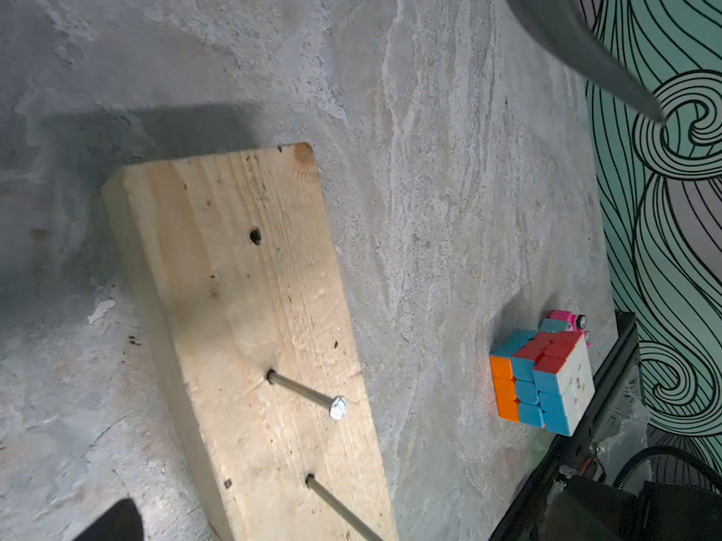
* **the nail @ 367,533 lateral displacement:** 1.1 cm right.
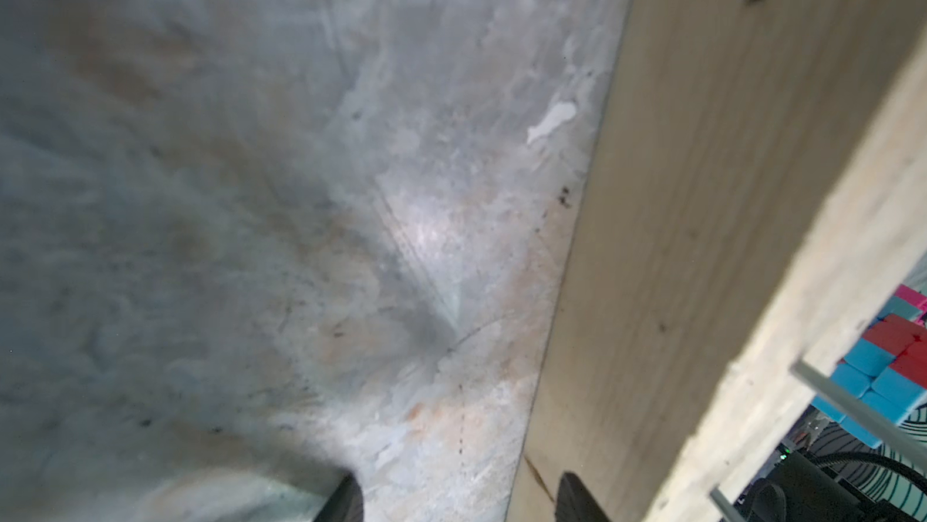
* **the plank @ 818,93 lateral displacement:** 4.3 cm right.
